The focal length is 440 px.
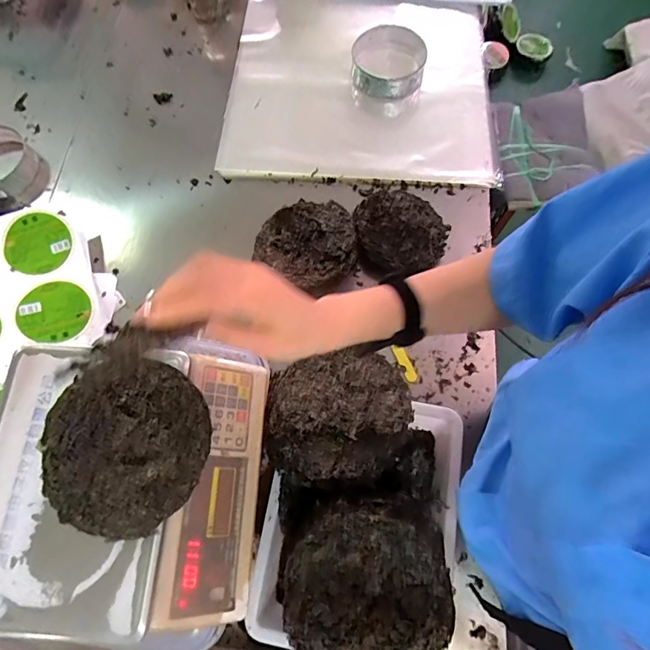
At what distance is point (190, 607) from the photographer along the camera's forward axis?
0.51 metres

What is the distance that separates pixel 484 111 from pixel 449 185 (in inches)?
8.57

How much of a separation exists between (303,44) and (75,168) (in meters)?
0.69

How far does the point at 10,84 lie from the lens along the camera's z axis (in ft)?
3.69

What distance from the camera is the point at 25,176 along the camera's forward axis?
3.371ft

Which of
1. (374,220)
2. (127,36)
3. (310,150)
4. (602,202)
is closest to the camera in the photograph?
(602,202)

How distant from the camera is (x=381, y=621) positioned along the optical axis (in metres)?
0.53

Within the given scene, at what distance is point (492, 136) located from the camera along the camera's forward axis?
1004 millimetres

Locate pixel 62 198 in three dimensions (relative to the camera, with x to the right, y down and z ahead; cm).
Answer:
(-59.6, -28.7, 99.3)

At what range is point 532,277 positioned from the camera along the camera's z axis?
386 millimetres

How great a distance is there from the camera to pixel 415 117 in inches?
38.79

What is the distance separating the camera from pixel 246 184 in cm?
99.3

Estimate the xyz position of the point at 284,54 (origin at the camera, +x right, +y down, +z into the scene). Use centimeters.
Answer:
(-10.7, -71.8, 116.1)

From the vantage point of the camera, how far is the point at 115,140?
3.449 feet

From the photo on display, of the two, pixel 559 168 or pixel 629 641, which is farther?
pixel 559 168

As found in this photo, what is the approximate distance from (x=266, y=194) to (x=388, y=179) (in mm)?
277

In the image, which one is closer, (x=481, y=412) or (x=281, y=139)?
(x=481, y=412)

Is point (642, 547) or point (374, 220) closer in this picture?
point (642, 547)

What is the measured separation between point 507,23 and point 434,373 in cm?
134.4

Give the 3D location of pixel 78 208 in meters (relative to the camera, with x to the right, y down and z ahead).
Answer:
(-0.556, -0.262, 0.986)

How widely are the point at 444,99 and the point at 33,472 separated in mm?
1018

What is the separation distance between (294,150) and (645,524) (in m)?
0.99

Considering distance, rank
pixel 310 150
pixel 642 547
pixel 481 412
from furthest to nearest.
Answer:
pixel 310 150 > pixel 481 412 > pixel 642 547
